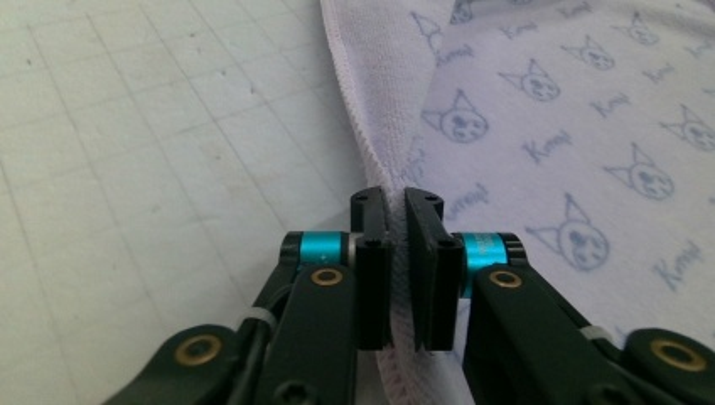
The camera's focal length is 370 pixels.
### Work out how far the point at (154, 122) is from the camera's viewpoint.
12.3cm

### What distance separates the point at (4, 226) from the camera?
9.7cm

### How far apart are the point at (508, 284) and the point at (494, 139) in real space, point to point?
8.9cm

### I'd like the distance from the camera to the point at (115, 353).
8.7cm

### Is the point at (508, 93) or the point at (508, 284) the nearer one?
the point at (508, 284)

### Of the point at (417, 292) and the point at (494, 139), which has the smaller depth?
the point at (417, 292)

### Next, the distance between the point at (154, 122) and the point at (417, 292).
10.3cm

